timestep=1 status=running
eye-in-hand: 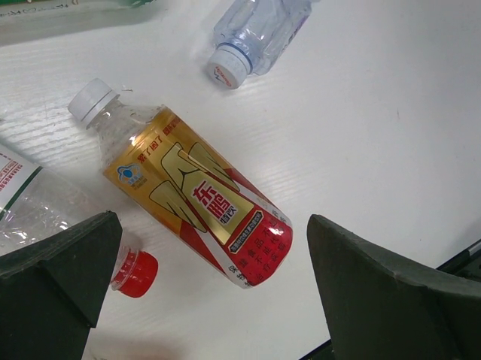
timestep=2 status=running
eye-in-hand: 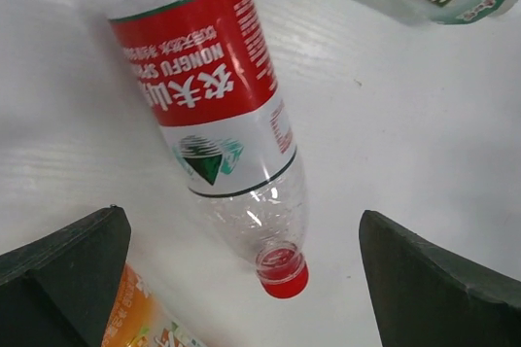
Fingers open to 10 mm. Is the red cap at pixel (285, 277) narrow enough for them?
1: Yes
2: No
2
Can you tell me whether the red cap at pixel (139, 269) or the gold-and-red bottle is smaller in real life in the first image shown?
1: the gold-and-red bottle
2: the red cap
2
